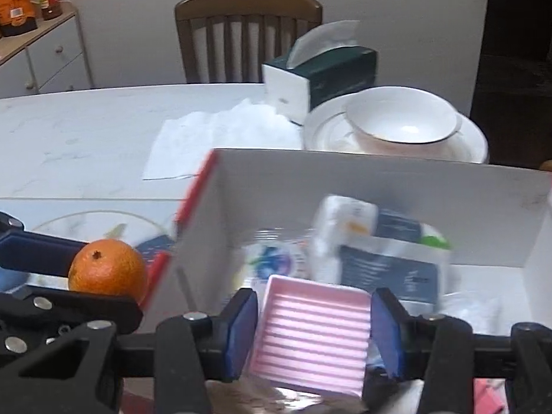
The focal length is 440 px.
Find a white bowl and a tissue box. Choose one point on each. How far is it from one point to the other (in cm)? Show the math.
White bowl: pixel (399, 115), depth: about 45.8 cm
Tissue box: pixel (343, 70), depth: about 57.3 cm
Gap across the image: about 9.8 cm
Depth gap = 57.3 - 45.8 = 11.5 cm
Distance = sqrt(gap across the image^2 + depth gap^2) = sqrt(9.8^2 + 11.5^2) = 15.1 cm
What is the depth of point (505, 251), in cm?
36.4
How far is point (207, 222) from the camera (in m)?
0.33
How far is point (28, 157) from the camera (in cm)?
54.0
